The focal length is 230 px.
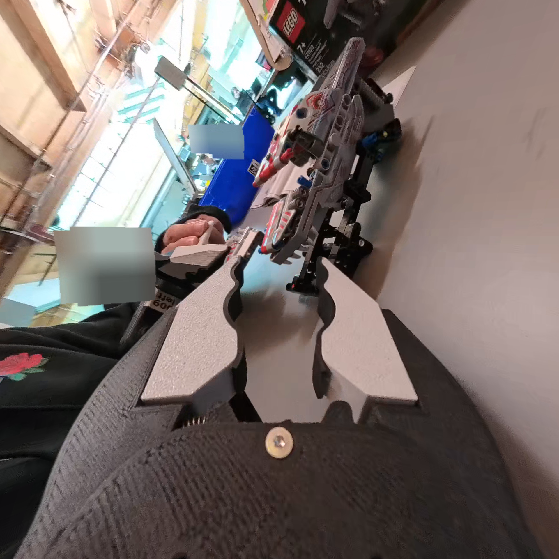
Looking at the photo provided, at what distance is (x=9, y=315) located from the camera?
4171 mm

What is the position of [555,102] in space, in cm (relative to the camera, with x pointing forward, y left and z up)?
(11.2, -13.2, 8.5)

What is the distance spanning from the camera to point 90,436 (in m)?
0.054

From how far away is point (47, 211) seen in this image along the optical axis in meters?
4.254

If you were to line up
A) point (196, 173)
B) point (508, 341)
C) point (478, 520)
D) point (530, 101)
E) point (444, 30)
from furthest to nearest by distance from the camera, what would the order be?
point (196, 173), point (444, 30), point (530, 101), point (508, 341), point (478, 520)

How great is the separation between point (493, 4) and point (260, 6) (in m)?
0.459

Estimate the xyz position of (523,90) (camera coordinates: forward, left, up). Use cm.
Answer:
(12.9, -13.4, 10.4)

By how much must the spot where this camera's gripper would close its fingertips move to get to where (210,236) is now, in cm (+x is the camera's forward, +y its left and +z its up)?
(7.1, 6.6, 2.7)

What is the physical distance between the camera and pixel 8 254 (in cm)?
406.4

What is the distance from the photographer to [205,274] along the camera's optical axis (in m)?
0.242

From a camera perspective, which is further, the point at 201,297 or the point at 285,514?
the point at 201,297

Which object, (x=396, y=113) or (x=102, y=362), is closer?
(x=396, y=113)

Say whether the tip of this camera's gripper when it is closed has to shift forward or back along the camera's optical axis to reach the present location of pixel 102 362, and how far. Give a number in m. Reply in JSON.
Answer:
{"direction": "forward", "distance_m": 0.184}

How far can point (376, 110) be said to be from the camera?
0.183 metres

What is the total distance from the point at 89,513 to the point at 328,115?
19.1 centimetres

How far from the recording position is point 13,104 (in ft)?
10.786

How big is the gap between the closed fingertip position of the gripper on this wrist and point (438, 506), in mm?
127

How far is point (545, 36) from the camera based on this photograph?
0.431 feet

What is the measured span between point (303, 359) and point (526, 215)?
0.490 feet

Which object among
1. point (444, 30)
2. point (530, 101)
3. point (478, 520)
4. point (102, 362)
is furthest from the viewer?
point (102, 362)

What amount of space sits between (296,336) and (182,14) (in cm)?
748.6

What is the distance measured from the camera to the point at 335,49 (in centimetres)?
30.7

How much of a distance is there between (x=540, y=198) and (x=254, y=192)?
1.944 ft

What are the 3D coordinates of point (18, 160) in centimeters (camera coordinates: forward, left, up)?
(380.3, 423.7, 193.3)

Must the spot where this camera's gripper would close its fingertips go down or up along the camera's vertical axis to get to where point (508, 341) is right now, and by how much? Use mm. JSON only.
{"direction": "down", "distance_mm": 38}

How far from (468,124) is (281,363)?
8.47 inches

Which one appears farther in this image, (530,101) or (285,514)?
(530,101)
